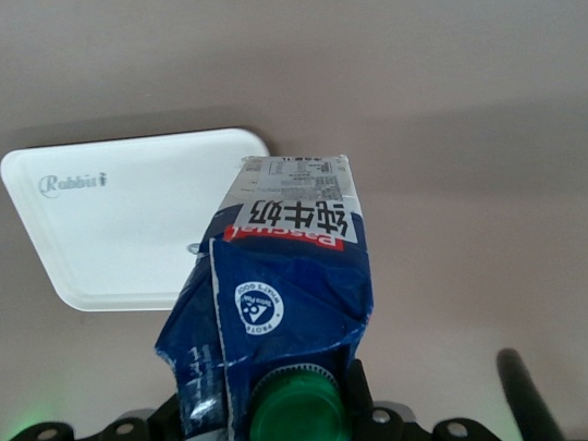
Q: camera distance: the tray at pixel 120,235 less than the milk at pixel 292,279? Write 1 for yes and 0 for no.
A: 0
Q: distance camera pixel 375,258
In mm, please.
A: 472 mm.
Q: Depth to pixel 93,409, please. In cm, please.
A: 66.7 cm.
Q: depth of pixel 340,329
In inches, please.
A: 5.2 in.
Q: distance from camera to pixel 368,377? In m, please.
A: 0.558 m.
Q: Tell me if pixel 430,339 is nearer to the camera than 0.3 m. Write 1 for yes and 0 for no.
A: 0
